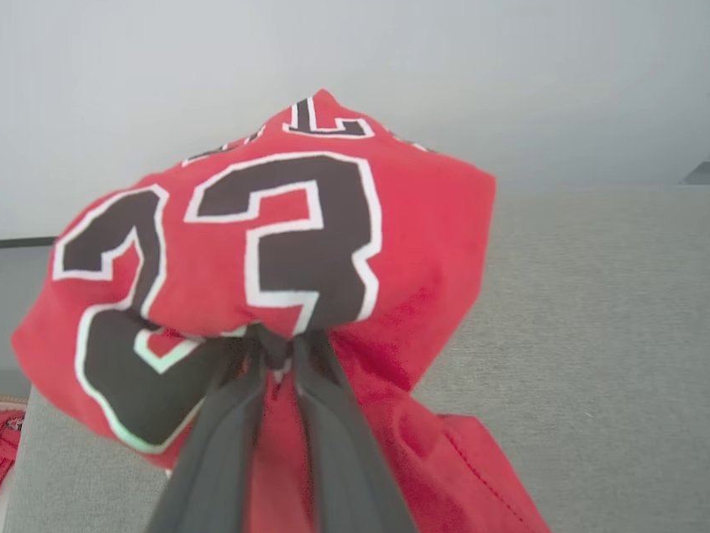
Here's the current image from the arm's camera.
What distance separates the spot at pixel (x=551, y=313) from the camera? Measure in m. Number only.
0.375
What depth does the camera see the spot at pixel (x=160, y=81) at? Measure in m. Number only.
0.465
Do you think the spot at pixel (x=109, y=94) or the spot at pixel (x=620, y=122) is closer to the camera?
spot at pixel (x=109, y=94)
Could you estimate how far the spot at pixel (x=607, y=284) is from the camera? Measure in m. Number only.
0.395
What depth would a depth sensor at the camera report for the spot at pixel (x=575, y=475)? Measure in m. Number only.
0.319
